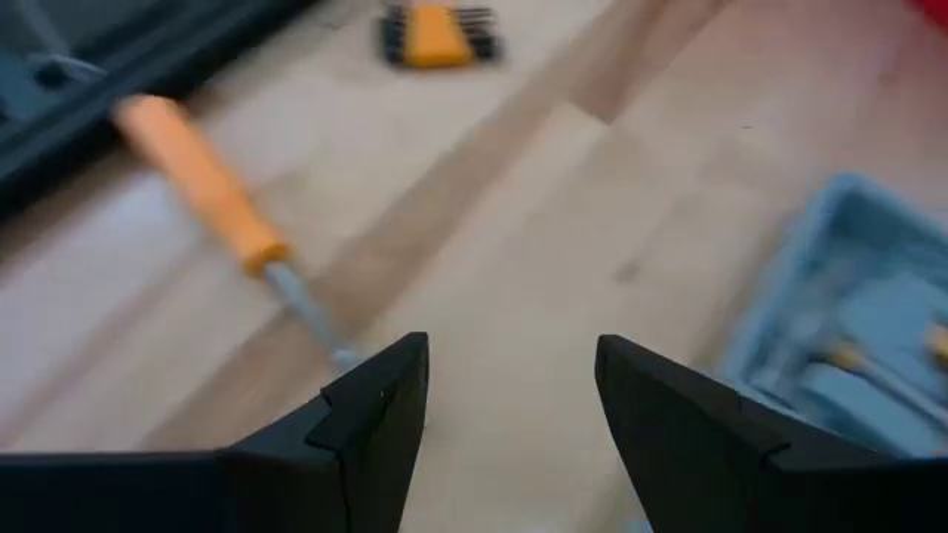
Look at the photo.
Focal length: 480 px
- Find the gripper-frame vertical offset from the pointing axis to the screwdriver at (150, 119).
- 48 millimetres up.
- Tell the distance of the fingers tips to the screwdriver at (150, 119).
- Approximately 181 millimetres.
